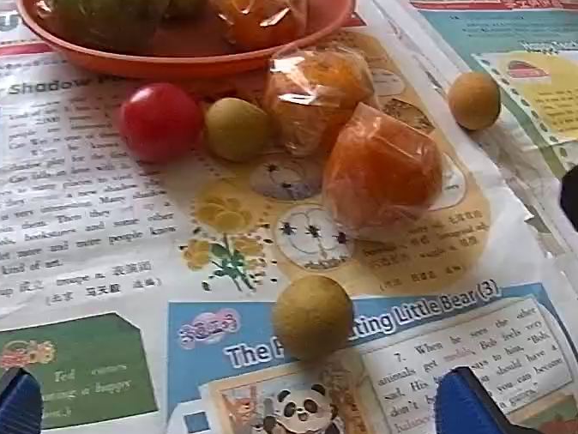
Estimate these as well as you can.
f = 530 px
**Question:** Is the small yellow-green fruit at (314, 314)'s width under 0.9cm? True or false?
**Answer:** false

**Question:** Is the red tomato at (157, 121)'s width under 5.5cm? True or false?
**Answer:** true

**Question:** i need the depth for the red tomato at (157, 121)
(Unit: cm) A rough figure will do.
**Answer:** 17

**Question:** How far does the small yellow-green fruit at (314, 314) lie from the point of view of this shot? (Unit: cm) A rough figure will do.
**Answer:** 14

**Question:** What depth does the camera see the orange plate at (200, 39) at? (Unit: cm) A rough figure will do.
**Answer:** 23

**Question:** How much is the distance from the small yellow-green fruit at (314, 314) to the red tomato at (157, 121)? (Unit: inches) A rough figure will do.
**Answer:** 3

